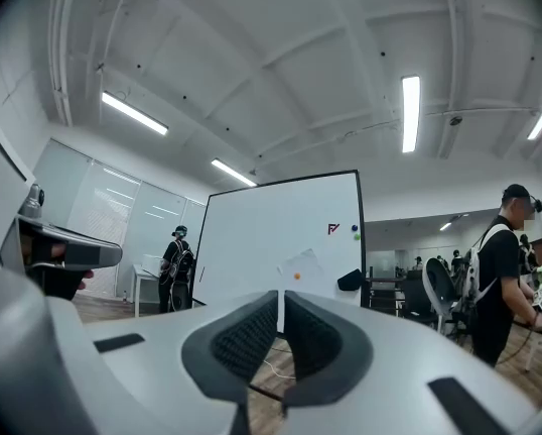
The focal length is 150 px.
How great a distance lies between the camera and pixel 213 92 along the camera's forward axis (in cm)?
230.1

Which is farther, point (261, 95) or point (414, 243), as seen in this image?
point (414, 243)

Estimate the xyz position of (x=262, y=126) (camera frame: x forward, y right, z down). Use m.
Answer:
(3.141, -0.209, -2.055)

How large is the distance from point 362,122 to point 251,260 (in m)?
3.407

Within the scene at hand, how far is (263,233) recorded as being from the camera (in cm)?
95.8

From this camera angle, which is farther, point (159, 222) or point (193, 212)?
point (193, 212)

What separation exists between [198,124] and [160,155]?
4.368 ft

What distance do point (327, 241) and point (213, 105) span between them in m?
3.371

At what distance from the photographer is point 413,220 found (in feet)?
10.001

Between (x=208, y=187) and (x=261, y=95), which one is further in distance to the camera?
(x=208, y=187)

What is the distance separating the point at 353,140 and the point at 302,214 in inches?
128.28

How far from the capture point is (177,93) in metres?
2.253

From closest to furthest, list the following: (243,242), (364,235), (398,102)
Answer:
(364,235)
(243,242)
(398,102)

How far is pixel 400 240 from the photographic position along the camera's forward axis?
341.5cm

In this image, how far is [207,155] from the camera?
3.994 m

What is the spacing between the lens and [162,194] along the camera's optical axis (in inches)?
128.19

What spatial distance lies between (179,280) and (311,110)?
3883 millimetres

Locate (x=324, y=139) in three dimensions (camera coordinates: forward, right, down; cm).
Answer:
(326.9, 127.8, -186.1)

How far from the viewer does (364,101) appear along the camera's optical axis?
82.47 inches

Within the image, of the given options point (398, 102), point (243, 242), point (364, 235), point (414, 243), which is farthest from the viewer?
point (414, 243)

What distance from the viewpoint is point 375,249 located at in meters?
3.806

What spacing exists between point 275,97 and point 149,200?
11.371ft

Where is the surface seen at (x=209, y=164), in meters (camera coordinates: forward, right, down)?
(4.292, -1.879, -1.604)
